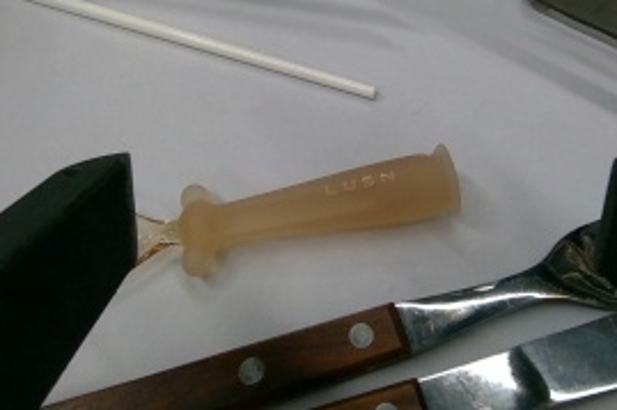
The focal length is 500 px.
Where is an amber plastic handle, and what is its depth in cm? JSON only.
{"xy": [400, 191], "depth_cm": 13.7}
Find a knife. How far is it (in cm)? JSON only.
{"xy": [608, 353], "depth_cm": 11.3}
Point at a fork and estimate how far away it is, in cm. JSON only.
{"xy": [255, 374], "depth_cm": 11.5}
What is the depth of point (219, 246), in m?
0.14
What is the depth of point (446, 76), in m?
0.18
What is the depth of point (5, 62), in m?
0.21
